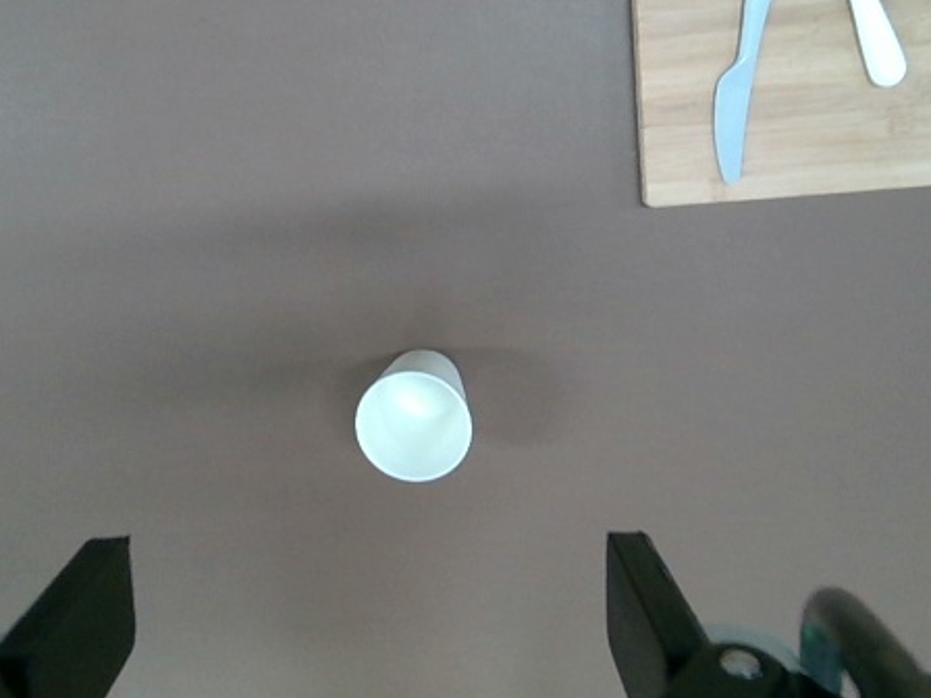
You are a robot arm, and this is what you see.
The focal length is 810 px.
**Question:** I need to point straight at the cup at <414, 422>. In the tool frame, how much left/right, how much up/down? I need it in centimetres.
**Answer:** 1 centimetre to the right; 10 centimetres down

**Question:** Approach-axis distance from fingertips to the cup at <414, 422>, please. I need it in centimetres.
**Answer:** 37 centimetres

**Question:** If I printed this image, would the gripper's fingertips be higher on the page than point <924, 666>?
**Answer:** yes

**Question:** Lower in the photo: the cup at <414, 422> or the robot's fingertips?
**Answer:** the robot's fingertips

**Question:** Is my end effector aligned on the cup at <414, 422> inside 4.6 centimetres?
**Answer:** no

